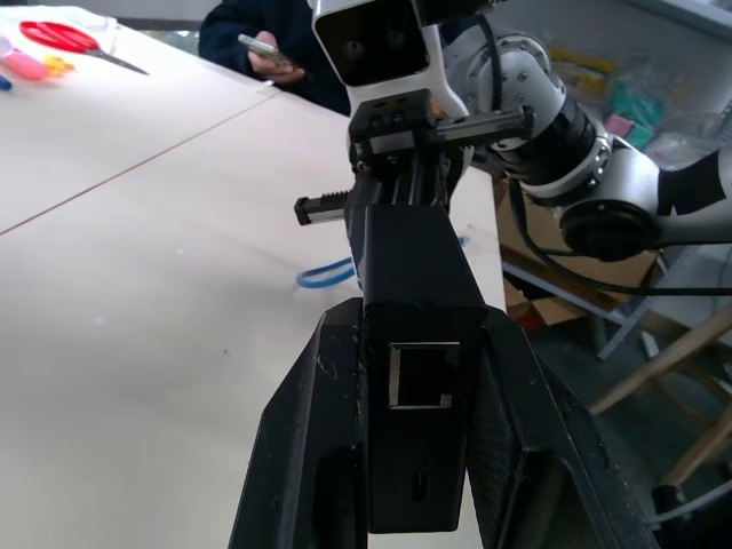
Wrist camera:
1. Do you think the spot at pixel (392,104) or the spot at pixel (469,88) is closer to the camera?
the spot at pixel (392,104)
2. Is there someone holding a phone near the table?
Yes, at the far edge.
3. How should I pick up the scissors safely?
By the red handles, blades closed.
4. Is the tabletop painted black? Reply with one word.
No
